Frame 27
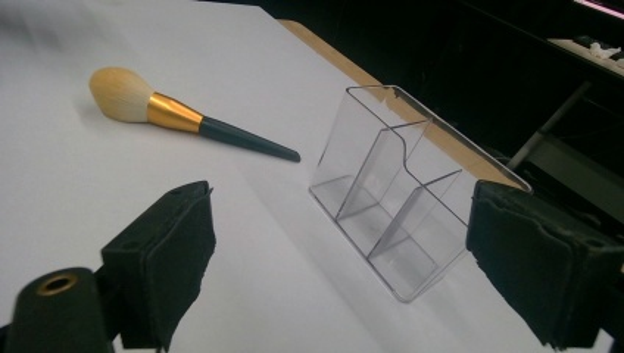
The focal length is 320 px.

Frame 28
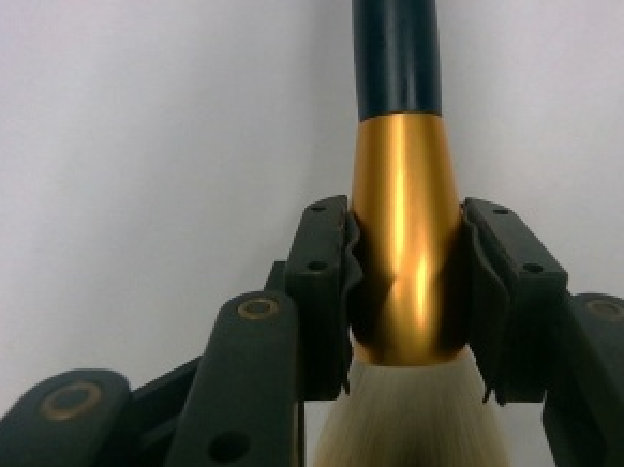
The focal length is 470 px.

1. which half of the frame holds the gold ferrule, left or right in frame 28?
right
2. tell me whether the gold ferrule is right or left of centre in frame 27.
left
